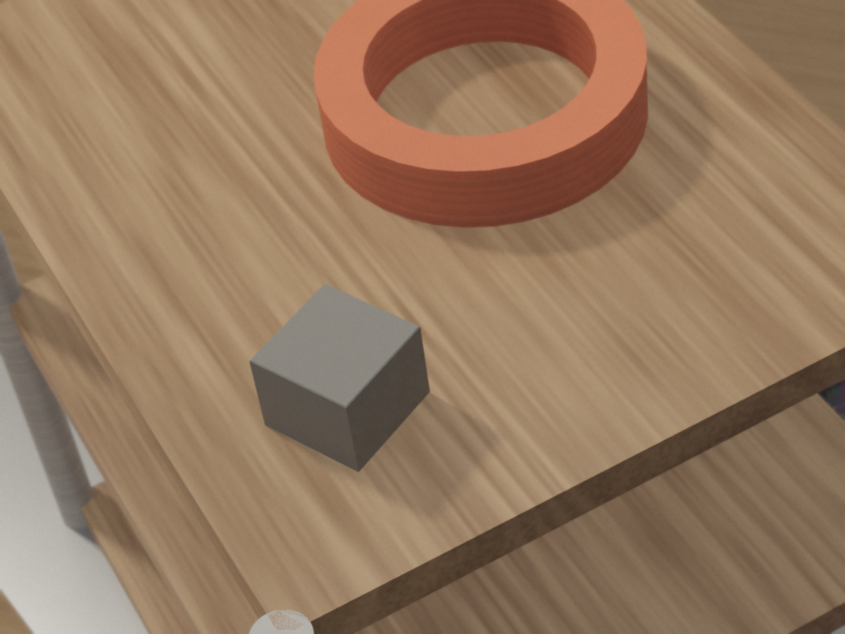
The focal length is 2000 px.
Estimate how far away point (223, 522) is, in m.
0.558
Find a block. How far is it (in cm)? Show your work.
Pixel: (341, 376)
Endpoints: (287, 435), (393, 315)
Size in pixels = sqrt((393 - 287)**2 + (435 - 315)**2) = 160 px
Physical size ~ 4.7 cm
Depth = focal length * physical size / size in pixels = 2000 * 4.7 / 160 = 58.8 cm
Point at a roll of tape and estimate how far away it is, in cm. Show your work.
Pixel: (490, 164)
Endpoints: (320, 113), (647, 113)
Size in pixels = 647 - 320 = 327 px
Physical size ~ 10.5 cm
Depth = focal length * physical size / size in pixels = 2000 * 10.5 / 327 = 64.2 cm
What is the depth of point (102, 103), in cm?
69.0
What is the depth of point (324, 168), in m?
0.655
